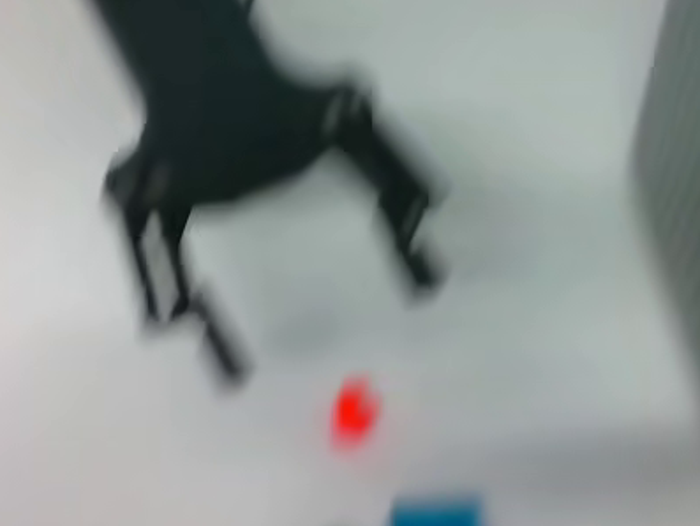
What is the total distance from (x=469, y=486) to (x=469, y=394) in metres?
0.035

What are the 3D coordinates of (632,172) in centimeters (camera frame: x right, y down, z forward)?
(11.9, -3.8, 44.5)

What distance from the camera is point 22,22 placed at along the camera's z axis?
0.510m

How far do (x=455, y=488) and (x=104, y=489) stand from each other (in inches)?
4.78

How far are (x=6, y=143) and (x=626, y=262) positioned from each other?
0.879 ft

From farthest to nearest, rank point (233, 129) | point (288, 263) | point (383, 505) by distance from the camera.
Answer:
point (288, 263), point (383, 505), point (233, 129)

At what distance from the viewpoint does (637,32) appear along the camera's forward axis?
49.2cm

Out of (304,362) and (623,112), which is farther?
(623,112)

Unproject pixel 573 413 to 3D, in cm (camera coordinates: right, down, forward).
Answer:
(8.1, 5.4, 38.6)

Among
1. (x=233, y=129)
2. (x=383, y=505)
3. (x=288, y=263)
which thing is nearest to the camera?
(x=233, y=129)

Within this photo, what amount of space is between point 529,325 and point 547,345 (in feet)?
0.034

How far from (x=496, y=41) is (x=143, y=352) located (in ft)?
0.711

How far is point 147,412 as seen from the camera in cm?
39.5

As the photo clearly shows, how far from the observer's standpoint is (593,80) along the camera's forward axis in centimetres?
47.5

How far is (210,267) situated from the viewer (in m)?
0.428

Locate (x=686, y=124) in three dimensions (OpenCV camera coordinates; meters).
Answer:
(0.119, -0.049, 0.374)

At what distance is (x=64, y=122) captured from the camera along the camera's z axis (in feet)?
1.556

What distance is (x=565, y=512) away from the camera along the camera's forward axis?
366mm

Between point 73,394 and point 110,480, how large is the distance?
3.8 cm

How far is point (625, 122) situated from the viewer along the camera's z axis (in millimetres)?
461

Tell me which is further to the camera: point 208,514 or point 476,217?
point 476,217

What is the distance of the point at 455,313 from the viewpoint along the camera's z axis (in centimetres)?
41.1
